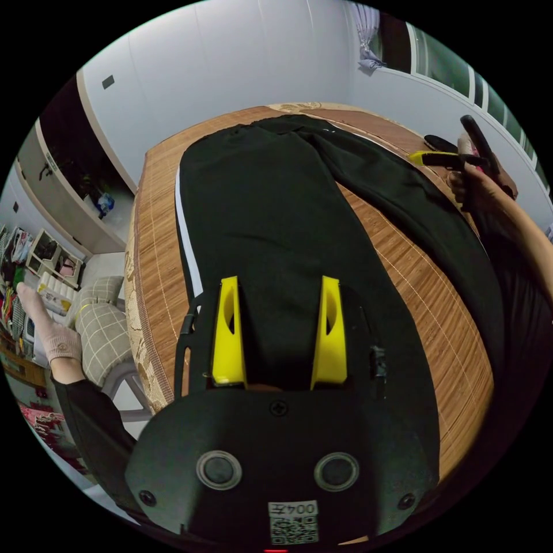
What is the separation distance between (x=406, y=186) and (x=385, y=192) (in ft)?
0.262

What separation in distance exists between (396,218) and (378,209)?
0.037 metres

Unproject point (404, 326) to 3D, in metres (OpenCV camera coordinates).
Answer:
(0.156, 0.056, 0.161)

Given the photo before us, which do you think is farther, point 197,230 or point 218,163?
point 218,163

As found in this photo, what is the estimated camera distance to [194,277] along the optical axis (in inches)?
8.17

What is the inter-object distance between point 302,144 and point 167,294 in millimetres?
426

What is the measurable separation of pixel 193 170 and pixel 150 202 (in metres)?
0.146

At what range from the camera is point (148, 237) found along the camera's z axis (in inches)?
10.37

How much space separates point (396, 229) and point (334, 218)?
0.407 ft

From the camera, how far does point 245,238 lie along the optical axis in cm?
22.3

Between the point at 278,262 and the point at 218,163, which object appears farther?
the point at 218,163

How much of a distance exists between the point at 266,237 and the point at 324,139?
337 millimetres

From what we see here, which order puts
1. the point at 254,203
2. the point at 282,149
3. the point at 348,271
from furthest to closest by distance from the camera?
the point at 282,149, the point at 254,203, the point at 348,271

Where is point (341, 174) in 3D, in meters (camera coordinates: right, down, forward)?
(0.132, -0.227, 0.287)

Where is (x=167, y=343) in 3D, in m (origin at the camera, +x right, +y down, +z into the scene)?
(-0.147, 0.082, 0.176)

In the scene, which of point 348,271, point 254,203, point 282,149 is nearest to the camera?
point 348,271

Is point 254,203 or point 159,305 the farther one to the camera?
point 254,203

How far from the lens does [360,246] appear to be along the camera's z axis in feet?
0.698

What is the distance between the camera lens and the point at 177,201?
28.8cm

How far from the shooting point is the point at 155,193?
33.7cm

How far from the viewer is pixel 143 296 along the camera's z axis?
0.681 feet

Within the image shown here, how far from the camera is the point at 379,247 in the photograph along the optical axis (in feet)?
0.737

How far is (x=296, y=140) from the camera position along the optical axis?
0.317 m
